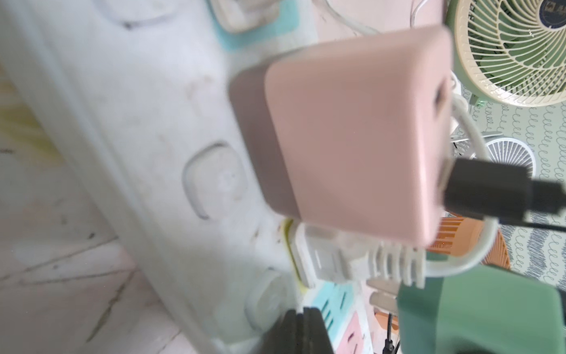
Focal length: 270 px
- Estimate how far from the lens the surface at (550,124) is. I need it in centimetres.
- Seen from the camera, the surface at (550,124) lies at a depth of 56.9 centimetres.
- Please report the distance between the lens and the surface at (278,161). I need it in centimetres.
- Seen from the camera, the surface at (278,161) lies at a depth of 7.0 centimetres.
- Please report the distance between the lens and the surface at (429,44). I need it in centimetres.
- From the lens, the surface at (429,44) is about 4.6 centimetres away.
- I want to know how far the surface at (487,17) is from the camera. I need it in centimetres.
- The surface at (487,17) has a depth from the camera of 36.4 centimetres.
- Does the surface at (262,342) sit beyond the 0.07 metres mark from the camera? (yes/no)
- Yes
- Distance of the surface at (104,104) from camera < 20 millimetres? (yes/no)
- No
